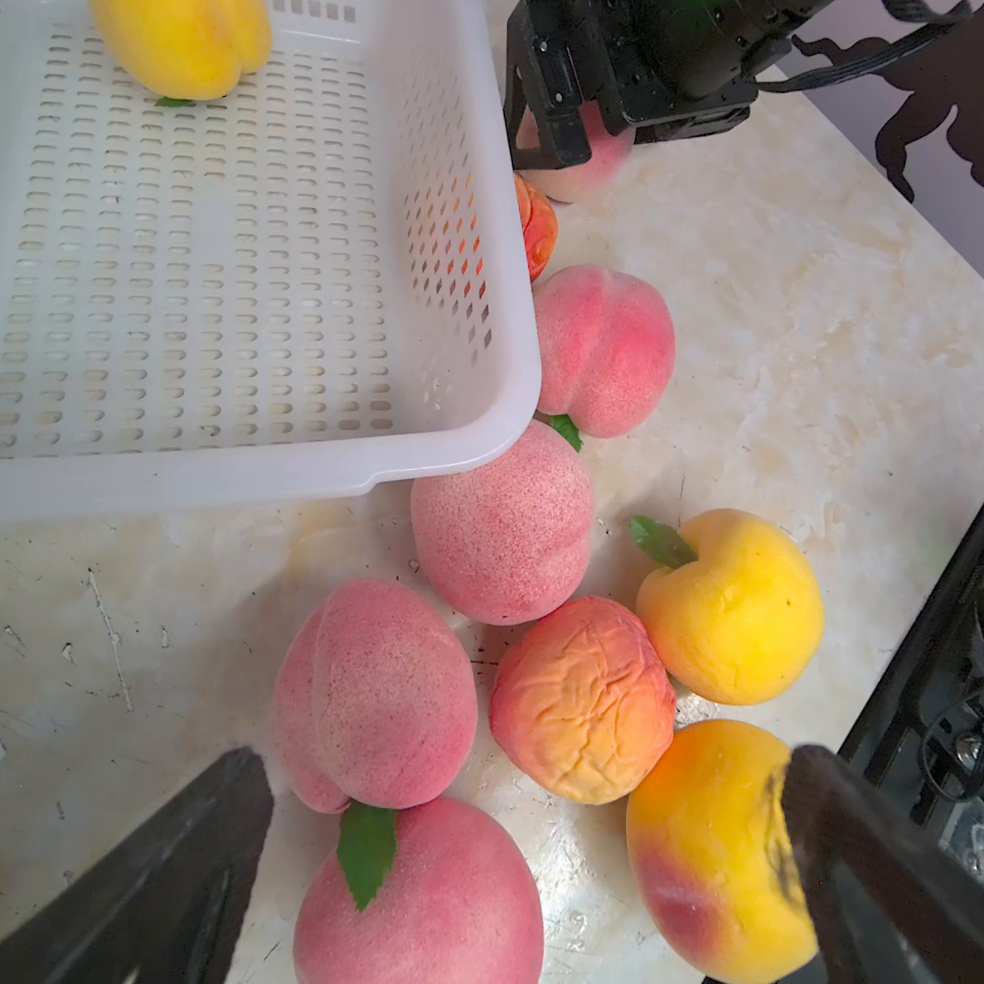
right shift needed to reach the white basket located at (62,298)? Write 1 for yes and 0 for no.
0
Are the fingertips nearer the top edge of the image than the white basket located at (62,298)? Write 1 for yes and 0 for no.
0
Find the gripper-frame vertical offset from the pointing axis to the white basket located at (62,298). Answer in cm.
3.7 centimeters up
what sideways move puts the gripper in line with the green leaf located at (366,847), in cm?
4.7 centimeters to the left
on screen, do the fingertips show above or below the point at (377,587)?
below
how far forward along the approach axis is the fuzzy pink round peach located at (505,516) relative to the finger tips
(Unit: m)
0.113 meters
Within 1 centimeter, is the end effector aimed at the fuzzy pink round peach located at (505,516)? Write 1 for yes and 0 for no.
0
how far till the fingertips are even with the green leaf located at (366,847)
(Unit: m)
0.041 meters
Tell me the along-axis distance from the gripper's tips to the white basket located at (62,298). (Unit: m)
0.204 meters
